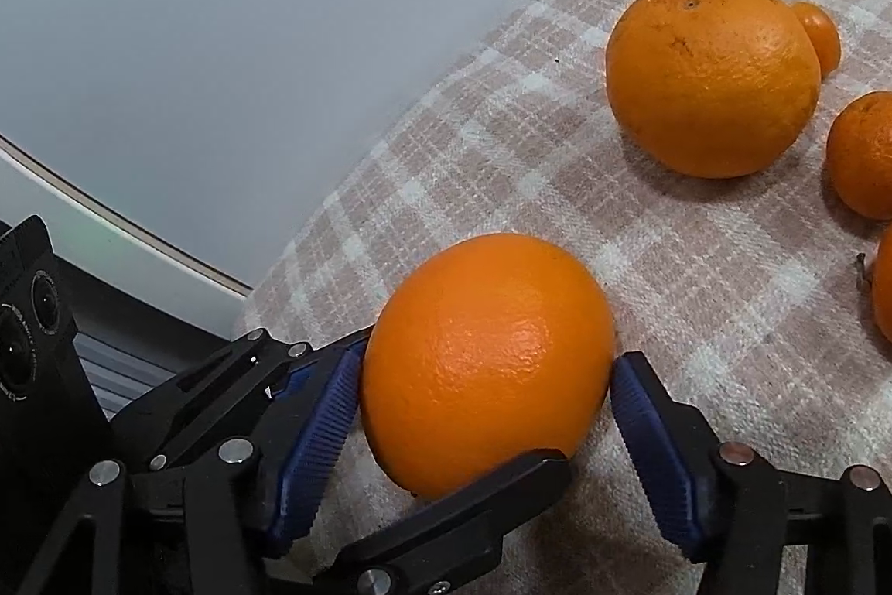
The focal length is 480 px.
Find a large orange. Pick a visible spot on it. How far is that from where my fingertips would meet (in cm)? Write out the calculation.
Where the fingertips would meet: pixel (485, 367), depth ≈ 12.9 cm
Large orange: pixel (485, 357), depth ≈ 9.9 cm
Forward = object depth − fingertip depth = 9.9 − 12.9 = -3.0 cm
Right of the fingertips ≈ 0.0 cm
Down from the fingertips ≈ -1.1 cm
Distance = √(forward² + right² + down²) = √((-3.0)² + 0.0² + (-1.1)²) = 3.2 cm
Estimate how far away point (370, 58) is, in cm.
24.1
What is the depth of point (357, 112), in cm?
25.6
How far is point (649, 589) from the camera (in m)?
0.10
